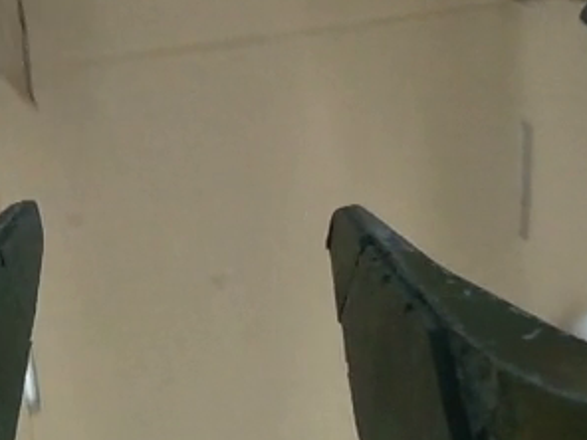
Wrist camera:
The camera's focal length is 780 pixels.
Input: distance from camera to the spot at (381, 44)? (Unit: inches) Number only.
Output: 12.8
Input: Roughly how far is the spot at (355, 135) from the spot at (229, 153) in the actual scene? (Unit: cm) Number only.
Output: 6.2
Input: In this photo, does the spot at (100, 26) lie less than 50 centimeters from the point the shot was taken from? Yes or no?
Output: Yes.
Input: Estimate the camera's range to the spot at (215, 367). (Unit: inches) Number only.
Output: 12.5
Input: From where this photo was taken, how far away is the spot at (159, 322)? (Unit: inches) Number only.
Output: 11.7
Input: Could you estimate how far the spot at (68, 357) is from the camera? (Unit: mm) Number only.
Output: 278
